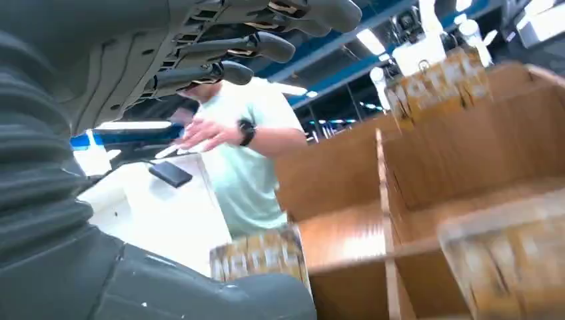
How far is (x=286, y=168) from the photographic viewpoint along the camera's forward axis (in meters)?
0.264

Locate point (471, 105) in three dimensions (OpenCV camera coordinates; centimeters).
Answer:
(10.8, -3.6, 17.0)

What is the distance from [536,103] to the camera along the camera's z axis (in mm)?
155

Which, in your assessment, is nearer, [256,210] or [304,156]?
[304,156]

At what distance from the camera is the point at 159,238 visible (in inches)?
21.48

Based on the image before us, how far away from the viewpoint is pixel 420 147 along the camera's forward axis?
0.187 meters

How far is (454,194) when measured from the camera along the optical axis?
0.602 feet

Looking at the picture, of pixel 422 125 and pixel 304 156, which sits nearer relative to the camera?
pixel 422 125

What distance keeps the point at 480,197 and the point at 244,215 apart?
28.26 inches

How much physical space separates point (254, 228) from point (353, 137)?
655 millimetres

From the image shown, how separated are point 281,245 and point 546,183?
0.484 feet

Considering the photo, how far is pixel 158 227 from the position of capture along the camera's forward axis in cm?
55.2

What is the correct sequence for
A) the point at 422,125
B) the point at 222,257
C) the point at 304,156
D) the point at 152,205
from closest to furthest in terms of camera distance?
the point at 222,257 → the point at 422,125 → the point at 304,156 → the point at 152,205

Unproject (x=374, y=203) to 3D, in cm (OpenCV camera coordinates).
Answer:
(6.8, 3.1, 22.9)

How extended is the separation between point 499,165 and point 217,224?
22.85 inches

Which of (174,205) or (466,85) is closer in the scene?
(466,85)

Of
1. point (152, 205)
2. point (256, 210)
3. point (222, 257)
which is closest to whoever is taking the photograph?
point (222, 257)

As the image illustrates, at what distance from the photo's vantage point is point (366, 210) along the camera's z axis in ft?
0.744

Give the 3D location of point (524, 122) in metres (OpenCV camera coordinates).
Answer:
(0.132, -0.024, 0.160)

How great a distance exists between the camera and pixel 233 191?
829mm

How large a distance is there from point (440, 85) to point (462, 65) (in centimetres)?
1.5

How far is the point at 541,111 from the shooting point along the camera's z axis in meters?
0.155

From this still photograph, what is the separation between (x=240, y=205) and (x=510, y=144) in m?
0.732
